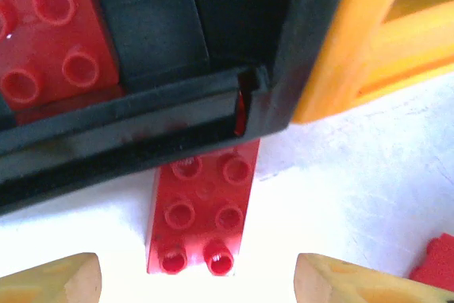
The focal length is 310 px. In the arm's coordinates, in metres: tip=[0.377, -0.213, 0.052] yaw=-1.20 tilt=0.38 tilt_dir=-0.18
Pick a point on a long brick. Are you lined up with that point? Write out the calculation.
Long brick: pixel (201, 213)
Going straight down, the gripper lands at: (189, 249)
Offset right in the picture ≈ 0.004 m
Offset up in the picture ≈ 0.013 m
Picture right, in the arm's axes = (cos(yaw), sin(yaw)) = (cos(-1.20), sin(-1.20)) = (0.362, -0.932)
Picture up, in the arm's axes = (-sin(yaw), cos(yaw)) = (0.932, 0.362)
Move = offset right × picture right + offset up × picture up = 0.004 × (0.362, -0.932) + 0.013 × (0.932, 0.362) = (0.014, 0.001) m
Goal = tip + move = (0.377, -0.213) + (0.014, 0.001) = (0.391, -0.212) m
Distance to move = √(0.014² + 0.001²) = 0.014 m
Lined up (within 0.02 m)? 0.014 < 0.02, so yes
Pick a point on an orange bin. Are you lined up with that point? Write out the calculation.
Orange bin: pixel (343, 48)
Going straight down, the gripper lands at: (189, 249)
Offset right in the picture ≈ 0.023 m
Offset up in the picture ≈ 0.060 m
Picture right, in the arm's axes = (cos(yaw), sin(yaw)) = (cos(-1.20), sin(-1.20)) = (0.362, -0.932)
Picture up, in the arm's axes = (-sin(yaw), cos(yaw)) = (0.932, 0.362)
Move = offset right × picture right + offset up × picture up = 0.023 × (0.362, -0.932) + 0.060 × (0.932, 0.362) = (0.064, 0.000) m
Goal = tip + move = (0.377, -0.213) + (0.064, 0.000) = (0.441, -0.213) m
Distance to move = √(0.064² + 0.000²) = 0.064 m
Lined up (within 0.02 m)? 0.064 ≥ 0.02, so no
